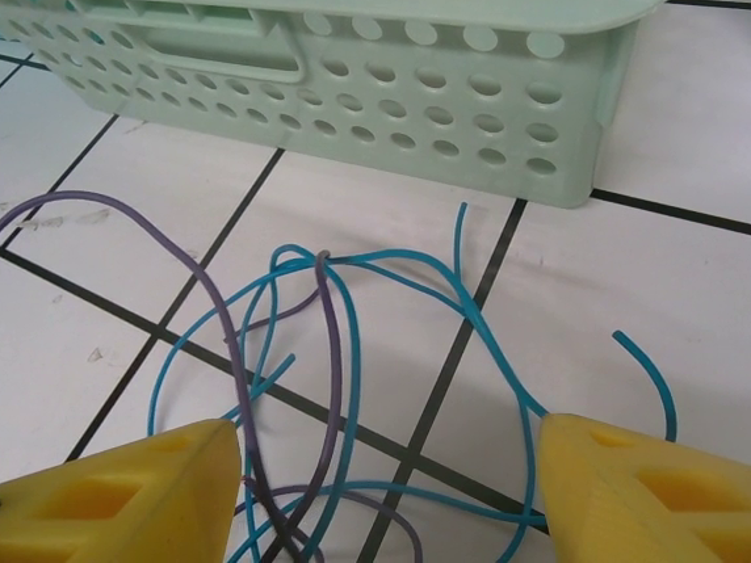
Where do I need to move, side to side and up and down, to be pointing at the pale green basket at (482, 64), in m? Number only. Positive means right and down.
0.023, -0.057

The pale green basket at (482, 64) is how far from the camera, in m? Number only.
0.124

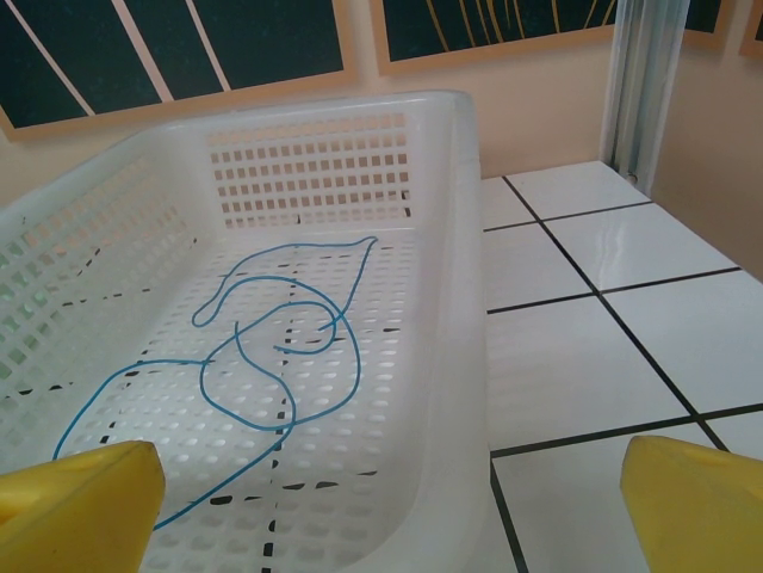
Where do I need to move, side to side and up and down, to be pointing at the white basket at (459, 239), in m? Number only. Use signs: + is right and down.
0.025, -0.015

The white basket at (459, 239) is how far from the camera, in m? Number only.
0.166

